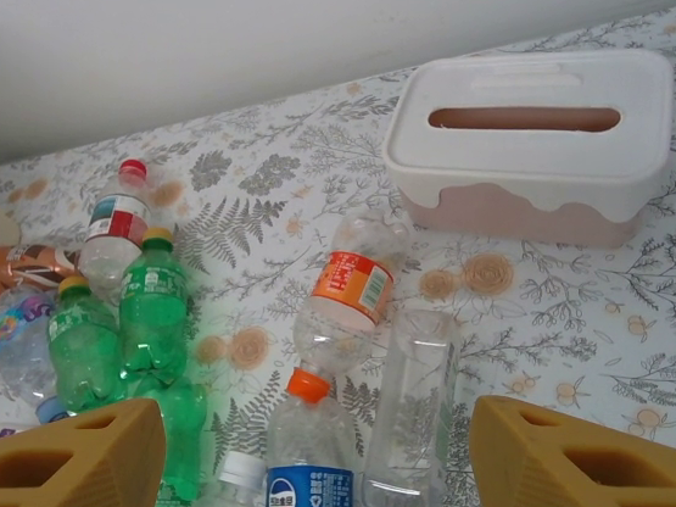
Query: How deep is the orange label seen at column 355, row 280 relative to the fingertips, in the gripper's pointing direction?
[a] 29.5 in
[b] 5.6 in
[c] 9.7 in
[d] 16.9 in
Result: [c]
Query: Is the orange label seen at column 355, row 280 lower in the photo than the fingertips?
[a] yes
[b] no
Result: [b]
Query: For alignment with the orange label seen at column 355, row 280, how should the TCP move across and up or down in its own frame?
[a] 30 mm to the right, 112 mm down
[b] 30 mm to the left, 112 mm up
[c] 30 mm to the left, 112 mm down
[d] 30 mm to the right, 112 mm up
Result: [a]
